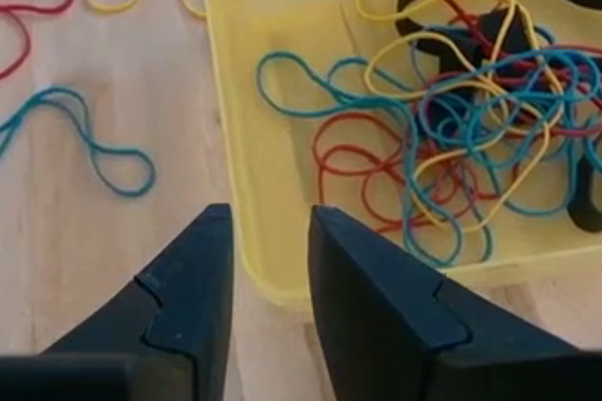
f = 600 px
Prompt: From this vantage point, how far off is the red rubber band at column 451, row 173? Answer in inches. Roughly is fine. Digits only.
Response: 11

